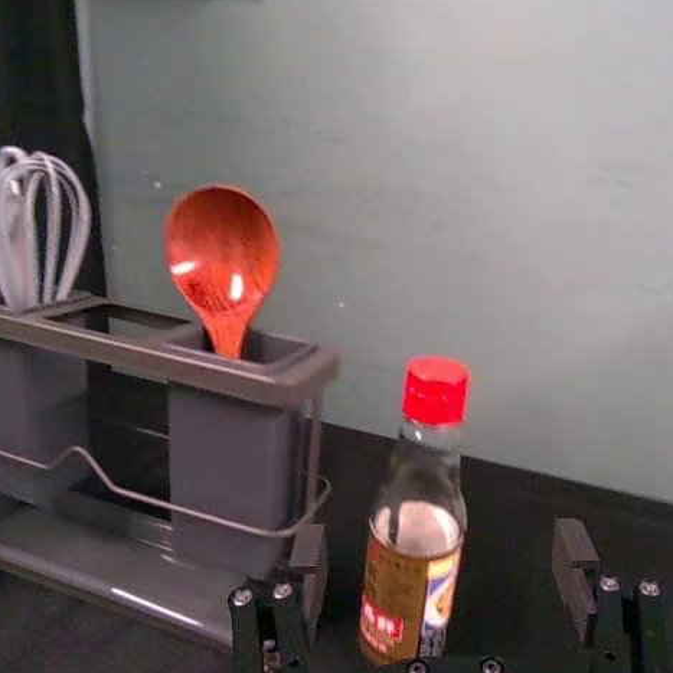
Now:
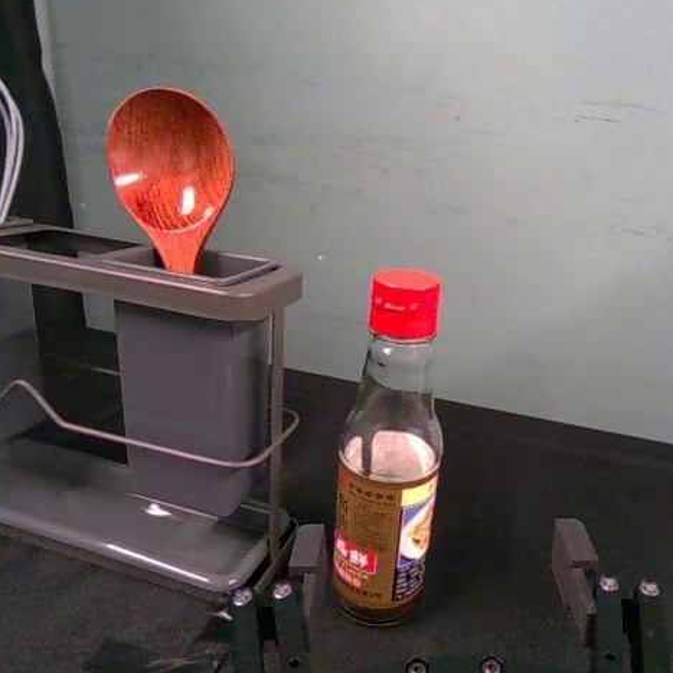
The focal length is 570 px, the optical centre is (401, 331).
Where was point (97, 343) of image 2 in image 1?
[129, 392]
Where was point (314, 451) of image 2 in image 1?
[340, 508]
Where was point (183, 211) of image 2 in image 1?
[232, 295]
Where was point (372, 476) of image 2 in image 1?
[400, 548]
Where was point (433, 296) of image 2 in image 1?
[461, 389]
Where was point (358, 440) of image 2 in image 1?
[387, 512]
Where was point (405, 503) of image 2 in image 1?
[431, 574]
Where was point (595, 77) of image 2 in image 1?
[610, 142]
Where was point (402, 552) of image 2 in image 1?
[427, 620]
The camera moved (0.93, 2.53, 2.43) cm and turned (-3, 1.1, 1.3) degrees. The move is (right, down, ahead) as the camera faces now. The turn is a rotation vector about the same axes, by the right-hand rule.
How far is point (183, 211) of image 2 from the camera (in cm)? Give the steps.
In image 1: (232, 295)
Lens distortion: small
With the camera's turn undone = (232, 295) rotated by (3, -1.1, -1.3) degrees = (218, 269)
Disparity in y = 269 − 211 = 58 px
Pixels from centre = 269 − 331 = -62 px
Depth = (focal length × move down − pixels from centre × move ahead) / disparity = (570 × 2.53 − (-62) × 2.43) / 58 = (1442.1 − (-150.66)) / 58 = 1592.76 / 58 = 27.5 cm
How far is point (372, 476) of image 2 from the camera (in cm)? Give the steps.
In image 1: (400, 548)
Lens distortion: small
With the camera's turn undone = (400, 548) rotated by (3, -1.1, -1.3) degrees = (394, 515)
Disparity in y = 515 − 476 = 39 px
Pixels from centre = 515 − 331 = 184 px
Depth = (focal length × move down − pixels from centre × move ahead) / disparity = (570 × 2.53 − 184 × 2.43) / 39 = (1442.1 − 447.12) / 39 = 994.98 / 39 = 25.5 cm
